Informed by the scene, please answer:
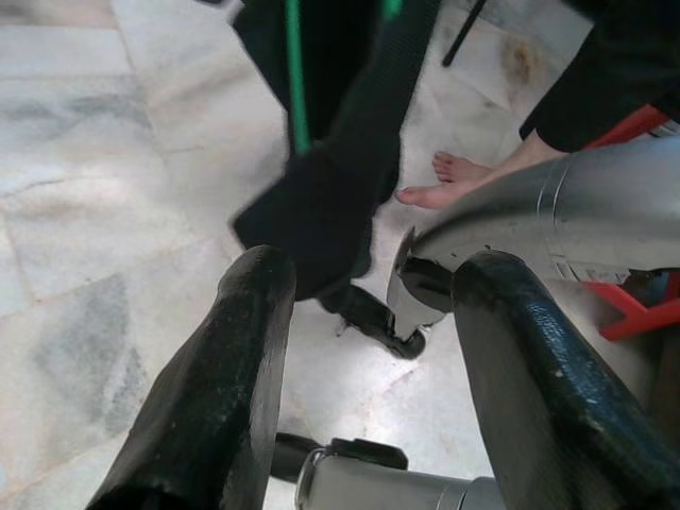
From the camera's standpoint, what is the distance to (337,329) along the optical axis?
77.3cm

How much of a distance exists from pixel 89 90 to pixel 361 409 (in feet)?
2.58

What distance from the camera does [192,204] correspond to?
78.9 cm

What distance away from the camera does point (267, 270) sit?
86 mm

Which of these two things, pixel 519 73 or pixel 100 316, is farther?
pixel 519 73

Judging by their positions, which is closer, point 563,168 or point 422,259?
point 563,168

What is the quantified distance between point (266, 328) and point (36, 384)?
74.3cm

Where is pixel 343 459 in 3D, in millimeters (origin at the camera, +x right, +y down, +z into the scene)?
(4, 173, 369)

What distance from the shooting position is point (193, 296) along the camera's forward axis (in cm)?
73.8

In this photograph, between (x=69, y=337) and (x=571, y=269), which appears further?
(x=69, y=337)

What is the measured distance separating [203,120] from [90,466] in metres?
0.63

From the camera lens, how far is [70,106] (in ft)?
2.61

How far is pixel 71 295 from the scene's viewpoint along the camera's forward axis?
2.254 ft

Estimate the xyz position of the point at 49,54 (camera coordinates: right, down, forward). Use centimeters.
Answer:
(-56.5, -40.1, 82.2)

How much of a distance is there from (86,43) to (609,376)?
104.7 centimetres

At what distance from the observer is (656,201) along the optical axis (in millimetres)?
245

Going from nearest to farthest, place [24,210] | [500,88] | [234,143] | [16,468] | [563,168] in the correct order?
[563,168]
[16,468]
[24,210]
[234,143]
[500,88]

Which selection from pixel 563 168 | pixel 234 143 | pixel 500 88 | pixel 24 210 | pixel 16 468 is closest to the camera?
pixel 563 168

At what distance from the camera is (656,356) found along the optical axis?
974mm

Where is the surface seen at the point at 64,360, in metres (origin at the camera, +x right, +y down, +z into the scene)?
(-0.427, 0.156, 0.658)

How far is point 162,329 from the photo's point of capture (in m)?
0.71

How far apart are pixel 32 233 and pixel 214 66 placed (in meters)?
0.47

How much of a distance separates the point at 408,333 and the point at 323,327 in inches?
6.08
